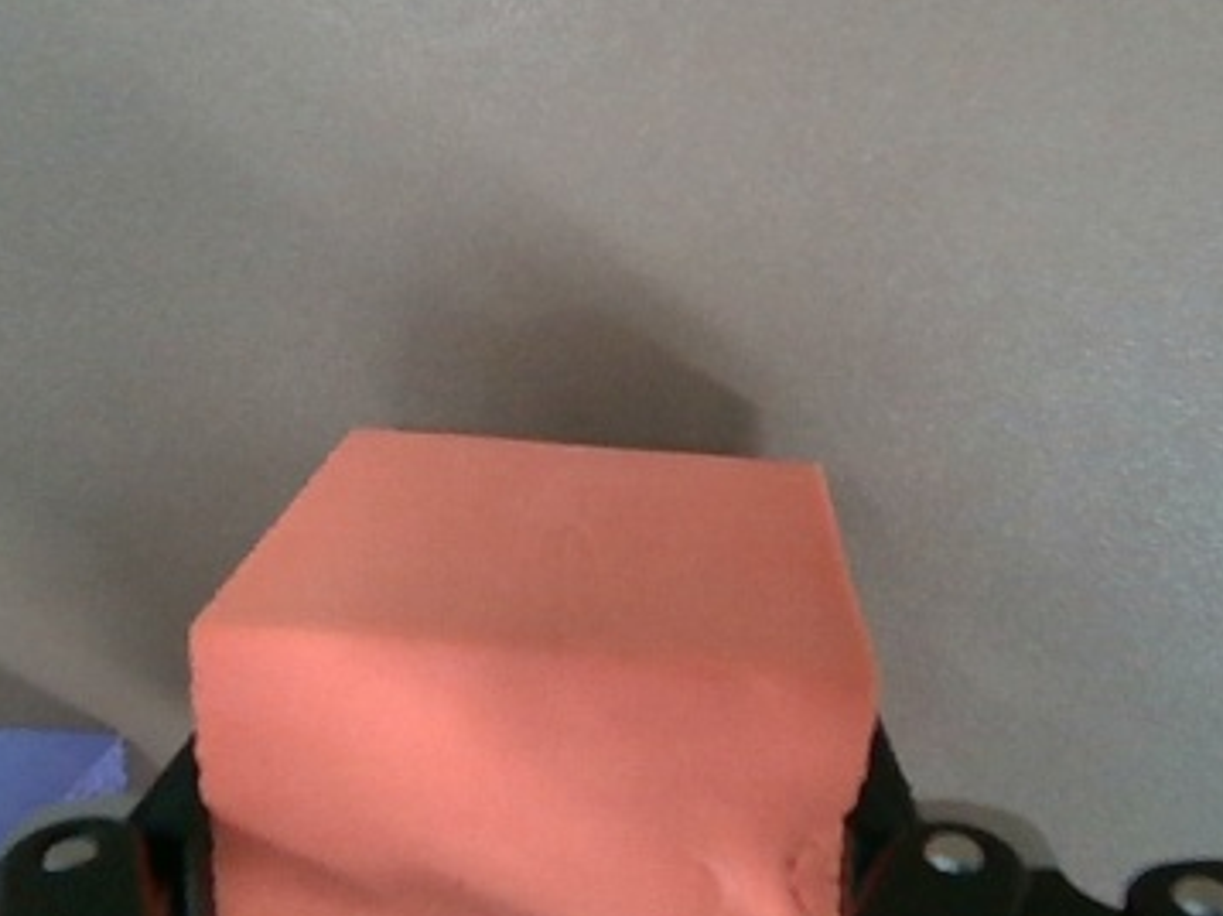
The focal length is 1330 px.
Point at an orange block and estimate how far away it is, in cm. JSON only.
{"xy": [534, 698], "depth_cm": 11.6}
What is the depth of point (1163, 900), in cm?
10.9
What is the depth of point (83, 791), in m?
0.184
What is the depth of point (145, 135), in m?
0.184
